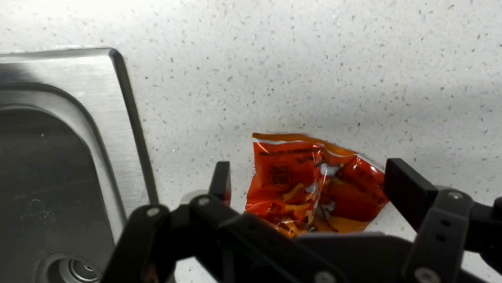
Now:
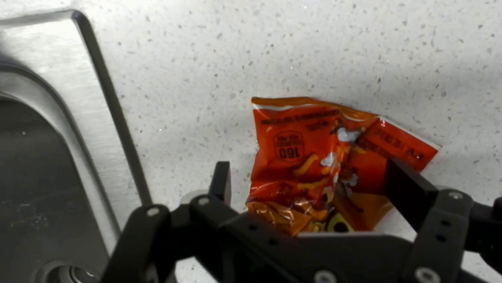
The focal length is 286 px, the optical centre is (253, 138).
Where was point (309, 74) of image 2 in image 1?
[302, 115]
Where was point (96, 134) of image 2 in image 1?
[119, 150]
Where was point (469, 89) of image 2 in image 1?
[432, 137]
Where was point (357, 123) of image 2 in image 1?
[337, 159]
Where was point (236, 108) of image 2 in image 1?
[239, 137]
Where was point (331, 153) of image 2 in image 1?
[314, 182]
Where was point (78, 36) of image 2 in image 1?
[112, 69]
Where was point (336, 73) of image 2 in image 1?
[324, 116]
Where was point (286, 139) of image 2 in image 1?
[278, 169]
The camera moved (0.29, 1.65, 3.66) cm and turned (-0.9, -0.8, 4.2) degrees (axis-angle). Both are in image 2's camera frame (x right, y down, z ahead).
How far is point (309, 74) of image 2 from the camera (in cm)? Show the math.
Match in image 1: (302, 115)
Lens distortion: small
Corrected for the turn = (302, 115) rotated by (0.9, 0.8, -4.2) degrees = (304, 107)
Disparity in y = 107 − 74 = 33 px
Pixels from centre = 107 − 138 = -31 px
Depth = (focal length × move down − pixels from centre × move ahead) / disparity = (286 × 1.65 − (-31) × 3.66) / 33 = (471.9 − (-113.46)) / 33 = 585.36 / 33 = 17.7 cm
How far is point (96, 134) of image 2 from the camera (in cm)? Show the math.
Match in image 1: (119, 150)
Lens distortion: small
Corrected for the turn = (119, 150) rotated by (0.9, 0.8, -4.2) degrees = (125, 155)
Disparity in x = 125 − 96 = 29 px
Pixels from centre = 125 − 253 = -128 px
Depth = (focal length × move right − pixels from centre × move ahead) / disparity = (286 × 0.29 − (-128) × 3.66) / 29 = (82.94 − (-468.48)) / 29 = 551.42 / 29 = 19.0 cm
